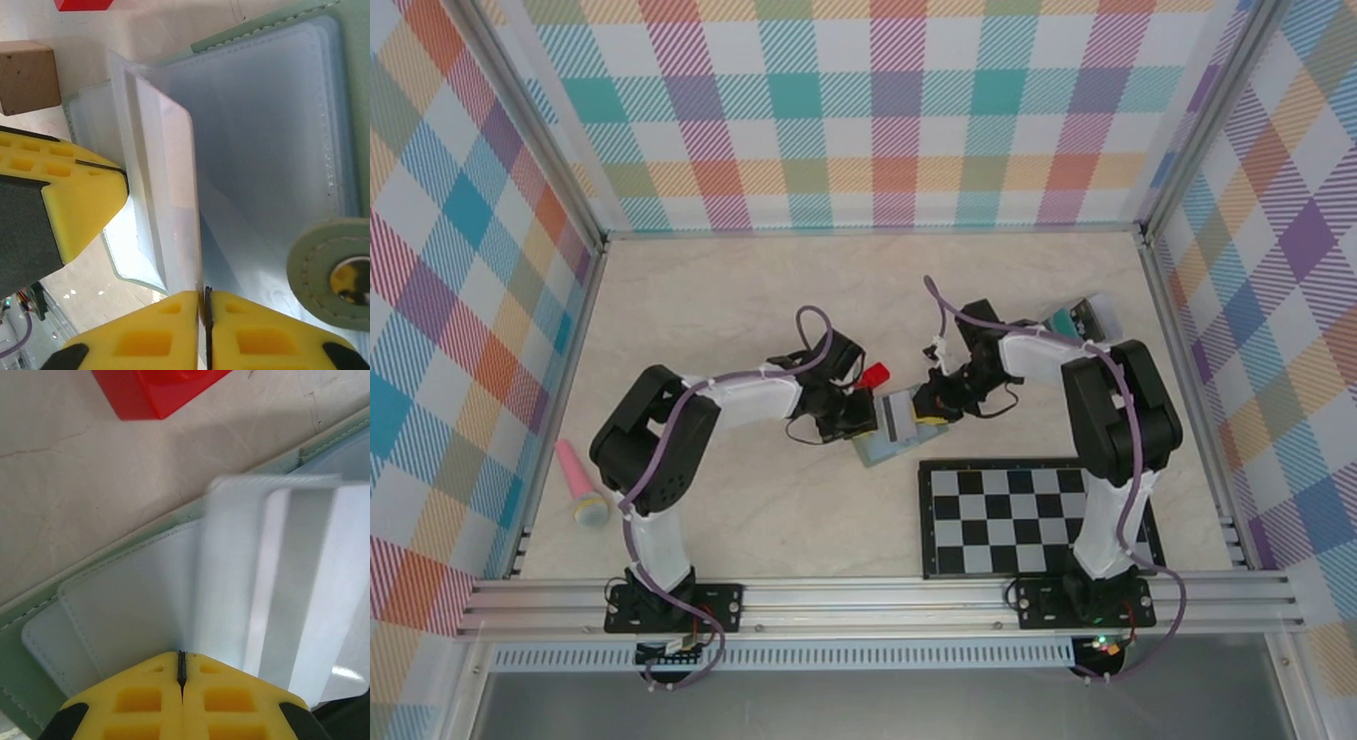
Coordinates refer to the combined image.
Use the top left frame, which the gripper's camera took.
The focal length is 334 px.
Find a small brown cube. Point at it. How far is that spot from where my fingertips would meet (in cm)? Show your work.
Where the fingertips would meet: at (203, 308), depth ~ 9.3 cm
Small brown cube: at (14, 76), depth ~ 15.9 cm
Forward = object depth - fingertip depth = 15.9 - 9.3 = 6.6 cm
Right of the fingertips ~ -9.0 cm
Down from the fingertips ~ -8.6 cm
Distance = sqrt(forward**2 + right**2 + down**2) = sqrt(6.6**2 + (-9.0)**2 + (-8.6)**2) = 14.1 cm
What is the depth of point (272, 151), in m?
0.09
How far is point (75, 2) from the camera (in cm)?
11.2
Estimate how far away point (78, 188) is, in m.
0.12
